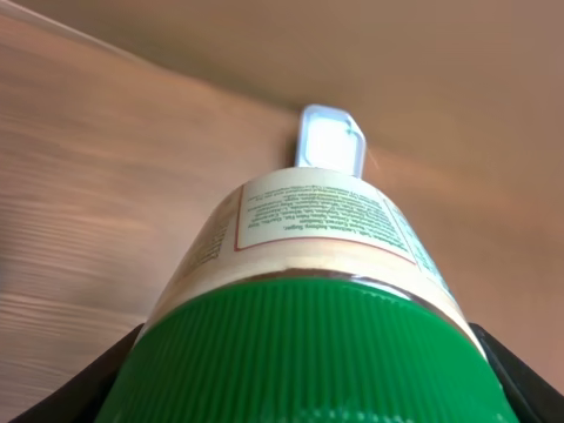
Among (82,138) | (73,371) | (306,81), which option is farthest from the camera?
(306,81)

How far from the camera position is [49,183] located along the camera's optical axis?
0.50 metres

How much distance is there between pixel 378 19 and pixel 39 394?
0.60 m

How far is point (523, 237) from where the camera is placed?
75.4 cm

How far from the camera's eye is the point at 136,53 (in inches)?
23.47

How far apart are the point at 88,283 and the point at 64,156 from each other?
17.7cm

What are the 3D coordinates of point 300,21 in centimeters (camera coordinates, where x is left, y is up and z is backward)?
(-2.4, 24.5, -49.2)

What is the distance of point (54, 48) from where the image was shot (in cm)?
56.0

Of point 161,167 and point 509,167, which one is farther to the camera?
point 509,167

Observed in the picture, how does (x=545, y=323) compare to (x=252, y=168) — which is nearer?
(x=252, y=168)

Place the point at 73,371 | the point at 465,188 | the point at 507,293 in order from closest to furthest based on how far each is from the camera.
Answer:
the point at 73,371, the point at 507,293, the point at 465,188

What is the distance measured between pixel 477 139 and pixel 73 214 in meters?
0.65

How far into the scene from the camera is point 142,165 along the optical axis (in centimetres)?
55.0

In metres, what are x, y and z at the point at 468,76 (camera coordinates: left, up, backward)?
(-0.263, 0.190, -0.532)

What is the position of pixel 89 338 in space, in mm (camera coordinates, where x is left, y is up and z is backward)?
(233, -155, -462)

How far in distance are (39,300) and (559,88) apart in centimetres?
73.7

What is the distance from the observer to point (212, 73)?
0.61 m

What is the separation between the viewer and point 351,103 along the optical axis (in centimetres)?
62.4

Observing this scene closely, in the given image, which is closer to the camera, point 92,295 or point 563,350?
point 92,295

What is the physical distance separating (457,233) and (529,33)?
0.36 m

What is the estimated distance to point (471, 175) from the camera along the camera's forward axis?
0.76 metres

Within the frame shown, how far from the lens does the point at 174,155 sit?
570 millimetres

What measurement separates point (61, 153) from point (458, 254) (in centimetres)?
66.2
